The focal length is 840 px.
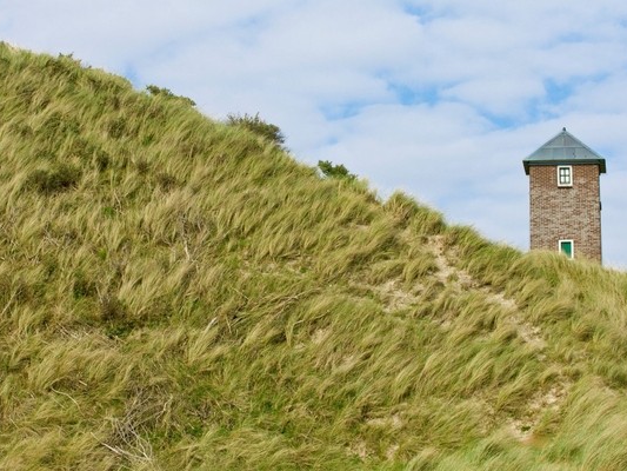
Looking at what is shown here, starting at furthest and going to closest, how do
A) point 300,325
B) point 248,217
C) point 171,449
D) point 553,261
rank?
point 553,261
point 248,217
point 300,325
point 171,449

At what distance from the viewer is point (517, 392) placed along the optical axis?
9.28m

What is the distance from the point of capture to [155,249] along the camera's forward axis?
11020 mm

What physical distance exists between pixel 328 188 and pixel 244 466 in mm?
6043

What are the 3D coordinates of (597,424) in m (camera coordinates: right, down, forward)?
(2.94, 1.96, 8.63)

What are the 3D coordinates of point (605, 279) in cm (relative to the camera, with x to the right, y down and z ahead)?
(558, 84, 1595)

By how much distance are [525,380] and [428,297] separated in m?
1.94

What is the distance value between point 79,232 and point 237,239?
2.04 meters

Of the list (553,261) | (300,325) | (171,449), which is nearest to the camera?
(171,449)

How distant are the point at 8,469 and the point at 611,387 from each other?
21.6 ft

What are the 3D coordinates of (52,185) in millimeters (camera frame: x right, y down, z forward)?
(-3635, -696, 11912)

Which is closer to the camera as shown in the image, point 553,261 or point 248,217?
point 248,217

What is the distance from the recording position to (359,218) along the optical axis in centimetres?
1251

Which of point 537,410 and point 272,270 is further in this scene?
point 272,270

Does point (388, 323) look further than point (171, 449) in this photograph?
Yes

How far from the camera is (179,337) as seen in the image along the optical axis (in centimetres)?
942

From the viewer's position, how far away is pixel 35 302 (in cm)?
974

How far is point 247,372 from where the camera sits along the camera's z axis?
916 centimetres

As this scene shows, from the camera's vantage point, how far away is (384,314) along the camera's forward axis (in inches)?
409

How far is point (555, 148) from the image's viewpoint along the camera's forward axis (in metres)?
47.2

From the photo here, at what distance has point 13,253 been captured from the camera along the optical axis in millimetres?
10490

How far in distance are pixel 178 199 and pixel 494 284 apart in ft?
15.0

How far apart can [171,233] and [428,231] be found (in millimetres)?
3913
